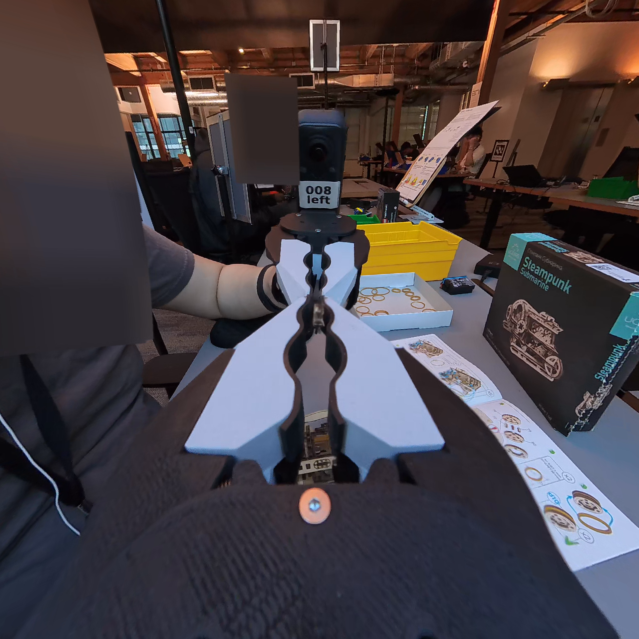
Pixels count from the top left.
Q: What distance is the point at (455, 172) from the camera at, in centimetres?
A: 395.4
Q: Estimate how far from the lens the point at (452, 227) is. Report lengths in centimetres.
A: 410.9
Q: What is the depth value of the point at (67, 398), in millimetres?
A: 271
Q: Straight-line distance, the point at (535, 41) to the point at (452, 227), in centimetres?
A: 375.5
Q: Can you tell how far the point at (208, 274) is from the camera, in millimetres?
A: 465
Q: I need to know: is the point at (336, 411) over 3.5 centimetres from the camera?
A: Yep.
